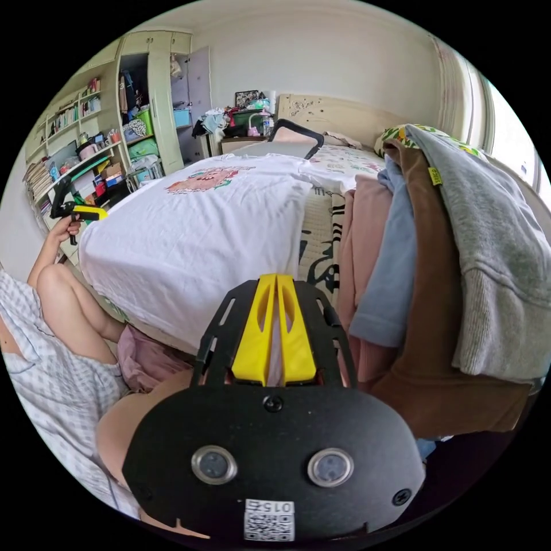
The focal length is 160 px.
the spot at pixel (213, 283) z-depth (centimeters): 18.2
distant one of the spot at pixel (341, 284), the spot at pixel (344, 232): spot at pixel (344, 232)
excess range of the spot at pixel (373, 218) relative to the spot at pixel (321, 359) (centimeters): 12.5
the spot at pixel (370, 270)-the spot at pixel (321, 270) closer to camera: spot at pixel (370, 270)
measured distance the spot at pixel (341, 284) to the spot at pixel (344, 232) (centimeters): 9.3
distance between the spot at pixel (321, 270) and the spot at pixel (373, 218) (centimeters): 10.4
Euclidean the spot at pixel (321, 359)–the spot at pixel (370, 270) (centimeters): 13.8
